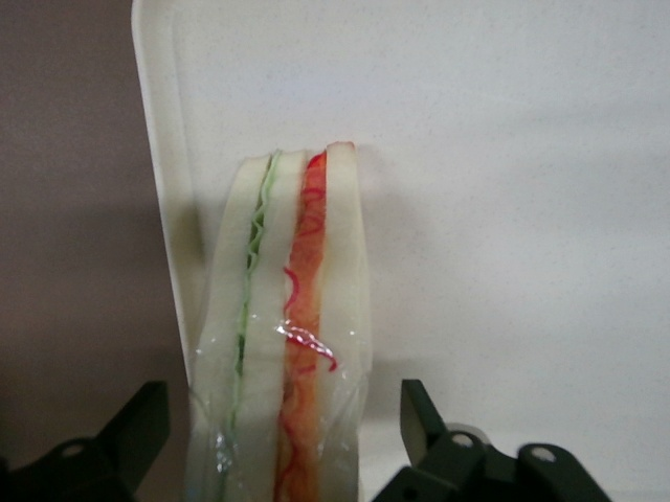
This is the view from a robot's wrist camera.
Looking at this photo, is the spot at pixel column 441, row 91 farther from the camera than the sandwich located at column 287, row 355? Yep.
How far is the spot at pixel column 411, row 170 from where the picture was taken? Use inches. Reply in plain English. Seen from the camera, the spot at pixel column 411, row 170 lies at a depth of 6.6 inches.
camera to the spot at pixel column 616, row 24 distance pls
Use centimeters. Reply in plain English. Looking through the camera, the spot at pixel column 616, row 24 is about 15.0 centimeters away.
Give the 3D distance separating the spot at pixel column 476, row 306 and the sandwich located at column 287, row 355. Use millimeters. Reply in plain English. Straight-line distance, the spot at pixel column 476, row 306 to the sandwich located at column 287, row 355: 98 millimeters.
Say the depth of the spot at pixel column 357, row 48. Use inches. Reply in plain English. The camera sees the spot at pixel column 357, row 48 at a depth of 6.2 inches.
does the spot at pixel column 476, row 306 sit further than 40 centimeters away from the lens Nope.
